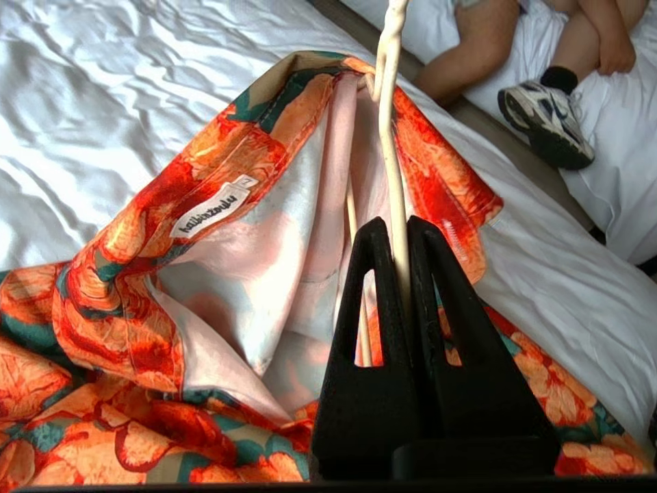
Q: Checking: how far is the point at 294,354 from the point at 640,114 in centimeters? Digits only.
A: 107.5
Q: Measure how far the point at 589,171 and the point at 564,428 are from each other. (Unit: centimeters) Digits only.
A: 84.0
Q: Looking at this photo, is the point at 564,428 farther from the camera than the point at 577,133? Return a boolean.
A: false
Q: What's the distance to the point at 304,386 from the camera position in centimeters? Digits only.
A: 37.7
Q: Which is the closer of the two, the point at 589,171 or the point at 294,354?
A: point at 294,354
